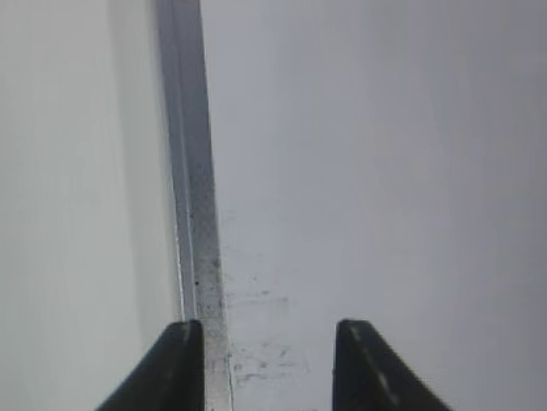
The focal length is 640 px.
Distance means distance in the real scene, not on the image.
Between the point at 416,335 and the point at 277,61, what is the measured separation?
0.128 metres

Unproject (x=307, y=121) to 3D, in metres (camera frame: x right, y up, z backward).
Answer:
(0.014, 0.034, -0.258)

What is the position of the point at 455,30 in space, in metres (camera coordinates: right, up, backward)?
(0.075, 0.072, -0.269)

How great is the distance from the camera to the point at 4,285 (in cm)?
23.8

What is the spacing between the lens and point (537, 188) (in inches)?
11.14

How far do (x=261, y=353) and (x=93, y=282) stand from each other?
0.238ft

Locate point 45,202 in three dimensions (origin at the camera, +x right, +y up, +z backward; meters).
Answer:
(-0.085, 0.001, -0.239)

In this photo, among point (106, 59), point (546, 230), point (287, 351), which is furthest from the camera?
point (546, 230)

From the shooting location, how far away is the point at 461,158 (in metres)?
0.274

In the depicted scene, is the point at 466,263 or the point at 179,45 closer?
the point at 179,45

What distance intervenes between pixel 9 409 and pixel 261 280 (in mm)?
106

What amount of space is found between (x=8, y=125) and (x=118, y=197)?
0.047m

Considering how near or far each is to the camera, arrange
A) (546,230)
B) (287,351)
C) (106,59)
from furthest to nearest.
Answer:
1. (546,230)
2. (287,351)
3. (106,59)

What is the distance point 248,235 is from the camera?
0.256 metres

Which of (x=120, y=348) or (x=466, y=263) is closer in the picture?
(x=120, y=348)

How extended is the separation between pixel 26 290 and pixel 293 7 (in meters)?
0.149

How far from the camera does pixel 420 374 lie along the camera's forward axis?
0.278 m

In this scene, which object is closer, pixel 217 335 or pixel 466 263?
pixel 217 335

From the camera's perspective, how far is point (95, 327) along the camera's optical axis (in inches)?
9.70

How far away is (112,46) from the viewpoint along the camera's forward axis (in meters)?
0.239

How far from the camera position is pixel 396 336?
0.274 meters

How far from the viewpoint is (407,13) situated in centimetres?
26.4
